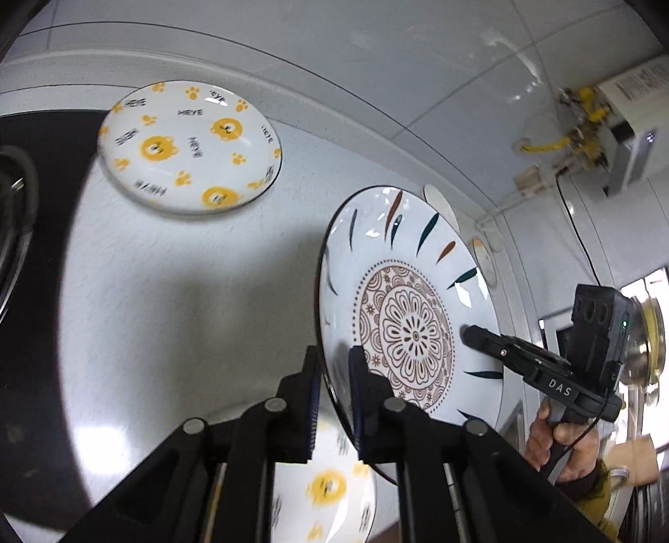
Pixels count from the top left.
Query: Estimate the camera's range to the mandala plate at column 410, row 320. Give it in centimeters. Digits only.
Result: 19.5
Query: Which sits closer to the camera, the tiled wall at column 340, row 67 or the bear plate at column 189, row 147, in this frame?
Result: bear plate
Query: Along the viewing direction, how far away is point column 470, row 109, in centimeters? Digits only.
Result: 36.1
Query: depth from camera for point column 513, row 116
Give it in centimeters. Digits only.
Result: 36.1
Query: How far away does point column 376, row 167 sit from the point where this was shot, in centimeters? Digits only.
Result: 46.9
